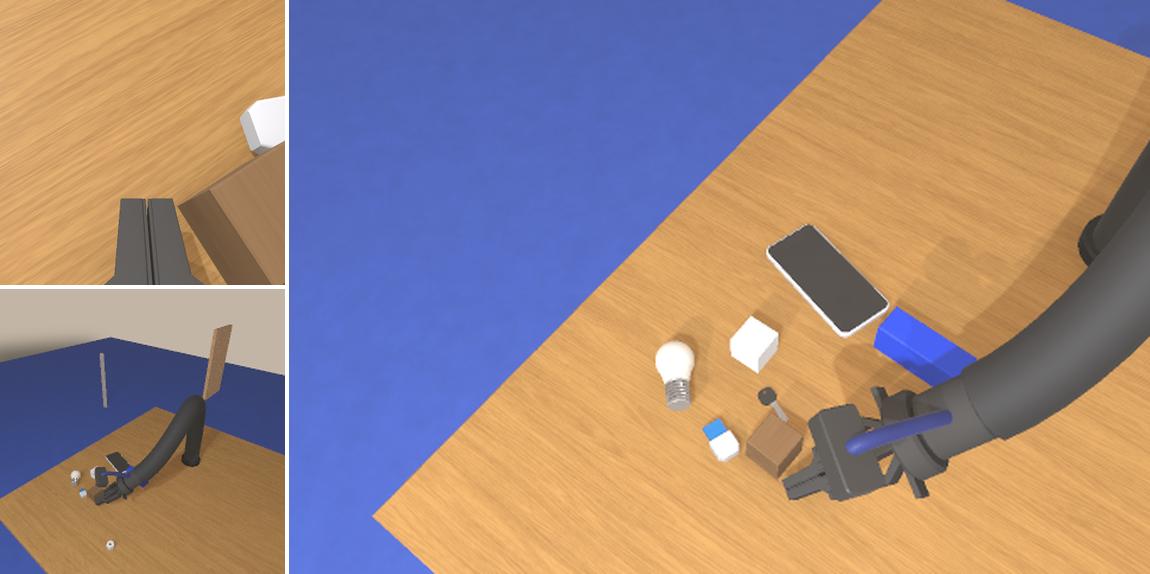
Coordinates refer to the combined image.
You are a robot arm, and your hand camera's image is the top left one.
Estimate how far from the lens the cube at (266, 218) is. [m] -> about 0.14 metres
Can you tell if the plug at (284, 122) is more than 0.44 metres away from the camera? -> nope
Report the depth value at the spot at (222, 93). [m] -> about 0.20 metres
